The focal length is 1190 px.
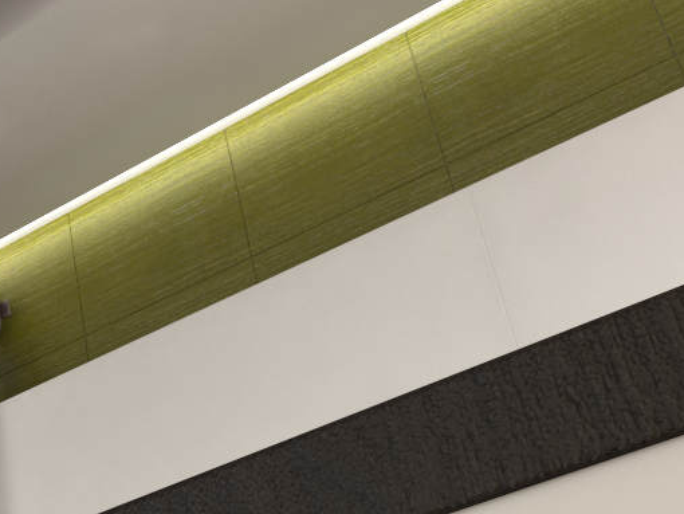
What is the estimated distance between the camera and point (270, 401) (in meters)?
2.31

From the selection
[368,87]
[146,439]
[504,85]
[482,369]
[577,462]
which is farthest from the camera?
[368,87]

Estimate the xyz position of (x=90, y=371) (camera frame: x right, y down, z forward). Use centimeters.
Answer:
(-55, 25, 255)

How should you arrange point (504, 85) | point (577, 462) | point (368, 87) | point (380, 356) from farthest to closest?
point (368, 87), point (504, 85), point (380, 356), point (577, 462)

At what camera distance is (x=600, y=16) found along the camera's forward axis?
8.66ft

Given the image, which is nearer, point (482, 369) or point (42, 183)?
point (482, 369)

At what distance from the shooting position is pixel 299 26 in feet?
8.85

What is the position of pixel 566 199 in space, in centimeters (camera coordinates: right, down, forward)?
(39, -10, 216)

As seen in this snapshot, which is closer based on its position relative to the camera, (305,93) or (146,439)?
(146,439)

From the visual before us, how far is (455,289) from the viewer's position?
86.7 inches

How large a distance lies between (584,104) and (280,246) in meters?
0.76

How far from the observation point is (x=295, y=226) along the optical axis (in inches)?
112

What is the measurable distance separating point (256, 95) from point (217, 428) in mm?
909

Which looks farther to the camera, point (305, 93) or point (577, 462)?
point (305, 93)

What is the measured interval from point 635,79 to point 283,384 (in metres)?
0.97

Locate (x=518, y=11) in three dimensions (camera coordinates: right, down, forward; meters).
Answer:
(0.39, -0.55, 2.74)

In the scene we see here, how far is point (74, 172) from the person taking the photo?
118 inches

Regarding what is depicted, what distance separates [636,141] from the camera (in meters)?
2.13

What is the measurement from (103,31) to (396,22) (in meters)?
0.67

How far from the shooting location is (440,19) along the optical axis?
284cm

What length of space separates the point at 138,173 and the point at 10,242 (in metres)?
0.46

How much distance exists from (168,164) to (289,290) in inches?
33.8

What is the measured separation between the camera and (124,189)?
124 inches
